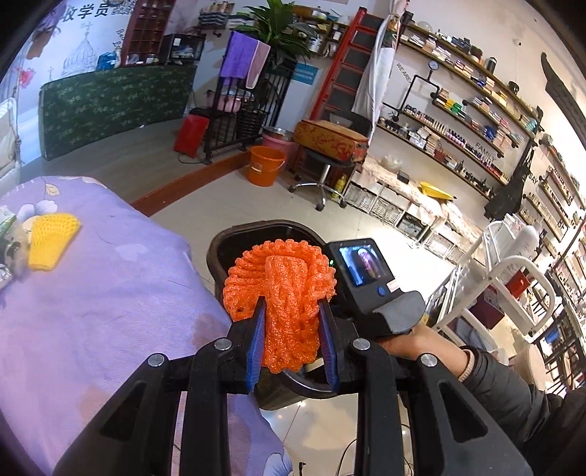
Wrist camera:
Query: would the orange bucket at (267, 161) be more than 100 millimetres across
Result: yes
